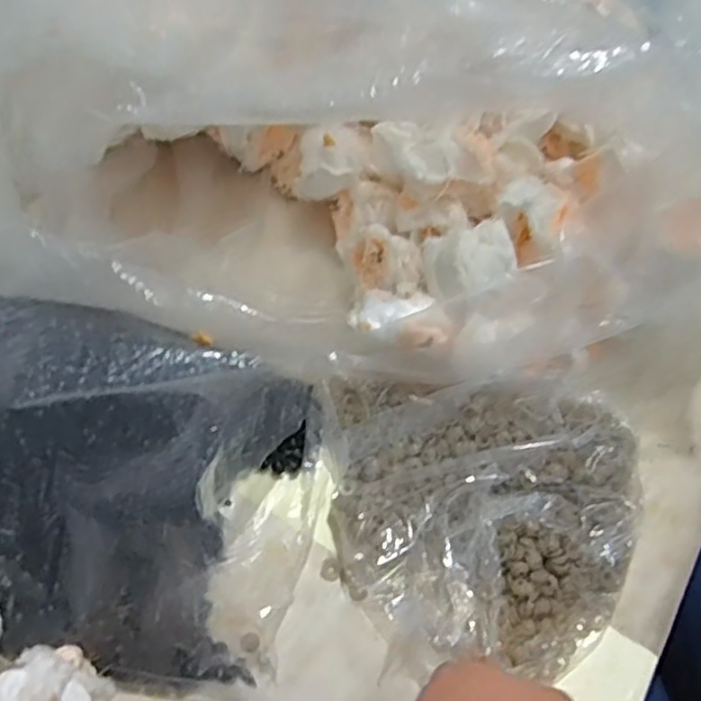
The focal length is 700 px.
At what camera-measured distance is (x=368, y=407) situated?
390 millimetres

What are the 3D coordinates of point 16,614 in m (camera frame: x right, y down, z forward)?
(-0.149, 0.119, 0.326)

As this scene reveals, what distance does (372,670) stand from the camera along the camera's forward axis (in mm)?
320

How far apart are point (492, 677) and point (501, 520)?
9.4 centimetres

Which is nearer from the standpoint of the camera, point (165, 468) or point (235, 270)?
point (165, 468)

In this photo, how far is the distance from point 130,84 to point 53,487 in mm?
195

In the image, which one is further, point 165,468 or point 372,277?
point 372,277

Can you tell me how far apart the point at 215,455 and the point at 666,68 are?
11.59 inches

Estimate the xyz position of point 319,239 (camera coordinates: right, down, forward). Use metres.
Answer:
(-0.020, -0.075, 0.488)

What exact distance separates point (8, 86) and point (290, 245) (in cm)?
17.8

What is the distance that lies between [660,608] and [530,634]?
7.2cm

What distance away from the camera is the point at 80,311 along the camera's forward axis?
410 mm

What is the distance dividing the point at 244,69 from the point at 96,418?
21.7cm

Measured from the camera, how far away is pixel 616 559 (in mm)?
336

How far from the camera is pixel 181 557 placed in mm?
300

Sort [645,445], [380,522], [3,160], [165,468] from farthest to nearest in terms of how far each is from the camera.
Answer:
[3,160], [645,445], [380,522], [165,468]

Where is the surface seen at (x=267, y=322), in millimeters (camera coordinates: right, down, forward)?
(-45, -15, 396)

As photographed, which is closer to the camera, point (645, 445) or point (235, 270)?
point (645, 445)

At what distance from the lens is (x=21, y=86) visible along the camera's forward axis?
1.386 ft

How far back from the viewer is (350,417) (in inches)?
15.34

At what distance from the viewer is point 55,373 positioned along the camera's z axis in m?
0.37

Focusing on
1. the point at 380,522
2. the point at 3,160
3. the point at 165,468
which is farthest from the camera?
the point at 3,160

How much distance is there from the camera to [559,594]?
331 mm
